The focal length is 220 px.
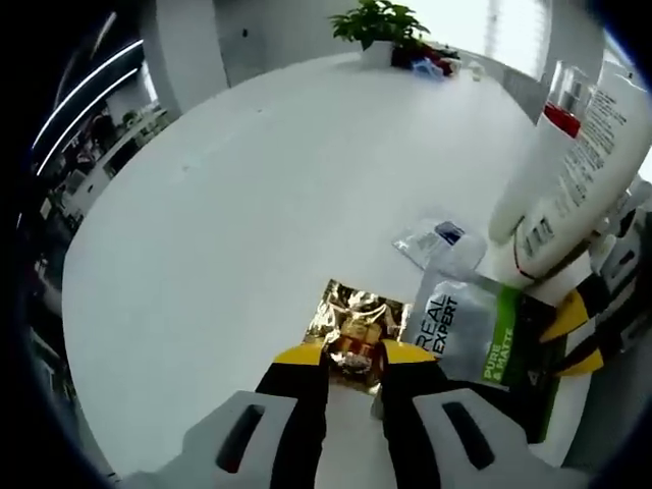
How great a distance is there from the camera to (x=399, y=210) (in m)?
0.181

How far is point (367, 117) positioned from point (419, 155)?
127 mm

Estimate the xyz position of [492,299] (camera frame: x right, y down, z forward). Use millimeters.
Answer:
(108, 36, 131)

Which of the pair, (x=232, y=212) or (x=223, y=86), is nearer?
(x=232, y=212)

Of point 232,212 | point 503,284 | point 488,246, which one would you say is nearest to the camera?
point 503,284

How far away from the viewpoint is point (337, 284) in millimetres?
148

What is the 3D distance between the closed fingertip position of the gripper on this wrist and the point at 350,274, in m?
0.044

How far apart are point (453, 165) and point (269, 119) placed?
31.3cm

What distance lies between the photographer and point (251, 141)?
274 mm

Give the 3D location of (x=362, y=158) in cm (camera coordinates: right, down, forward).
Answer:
(1.7, -10.3, 22.6)

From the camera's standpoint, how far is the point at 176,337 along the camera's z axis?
125 millimetres

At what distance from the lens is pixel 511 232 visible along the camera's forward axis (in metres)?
0.140

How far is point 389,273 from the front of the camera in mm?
150

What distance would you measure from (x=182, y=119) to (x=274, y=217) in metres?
0.715

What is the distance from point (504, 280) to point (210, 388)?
231mm

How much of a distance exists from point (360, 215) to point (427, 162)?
0.378ft

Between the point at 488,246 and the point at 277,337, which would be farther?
the point at 488,246

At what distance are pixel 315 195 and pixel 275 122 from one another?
0.218 metres

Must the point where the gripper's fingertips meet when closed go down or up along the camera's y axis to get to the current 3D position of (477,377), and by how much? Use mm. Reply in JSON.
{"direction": "down", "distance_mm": 31}

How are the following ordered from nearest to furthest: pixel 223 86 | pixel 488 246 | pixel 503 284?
1. pixel 503 284
2. pixel 488 246
3. pixel 223 86

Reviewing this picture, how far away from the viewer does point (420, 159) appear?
0.224 m

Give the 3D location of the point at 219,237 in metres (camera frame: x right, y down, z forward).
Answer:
(-0.118, -0.012, 0.176)

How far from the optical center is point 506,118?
13.95 inches

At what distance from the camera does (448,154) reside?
23.1 centimetres

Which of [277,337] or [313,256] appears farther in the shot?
[313,256]

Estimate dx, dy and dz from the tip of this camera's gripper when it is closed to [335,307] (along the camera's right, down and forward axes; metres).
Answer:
(-0.005, -0.014, 0.015)

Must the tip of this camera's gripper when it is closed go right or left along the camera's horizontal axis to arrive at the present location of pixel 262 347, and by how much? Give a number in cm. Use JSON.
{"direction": "left", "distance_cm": 5.3}
